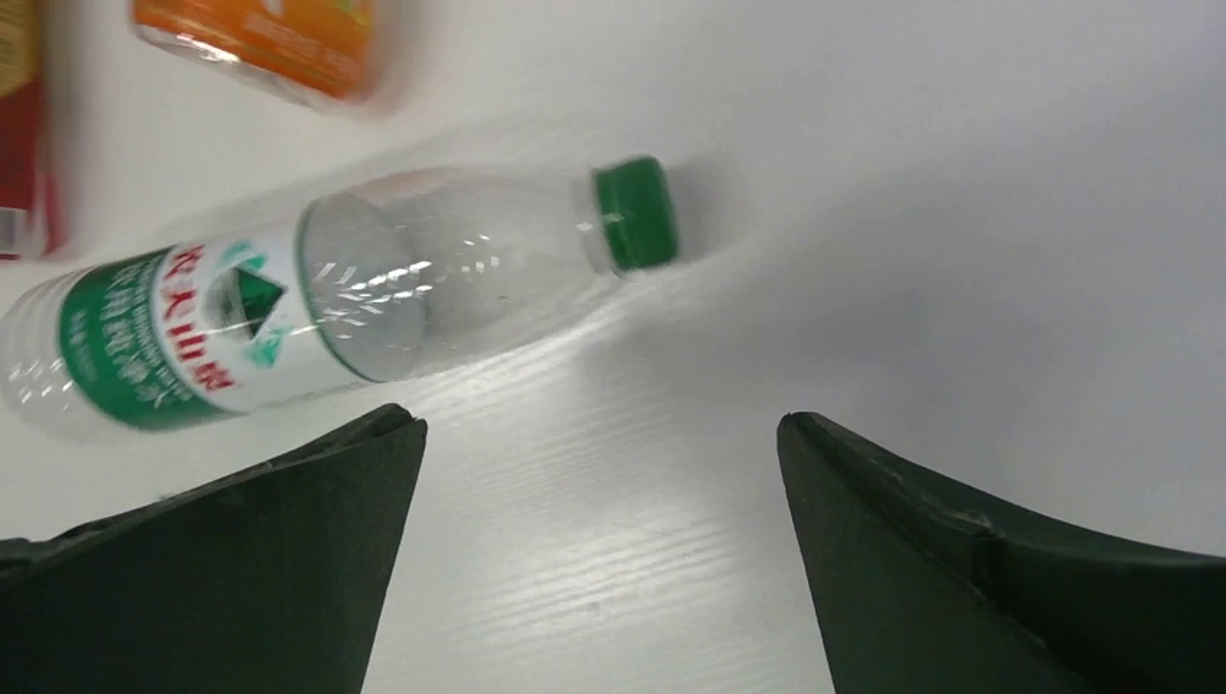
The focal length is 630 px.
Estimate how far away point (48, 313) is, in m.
0.195
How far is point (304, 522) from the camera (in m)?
0.094
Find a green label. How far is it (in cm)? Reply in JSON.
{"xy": [116, 360], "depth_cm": 18.7}
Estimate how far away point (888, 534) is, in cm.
9.2
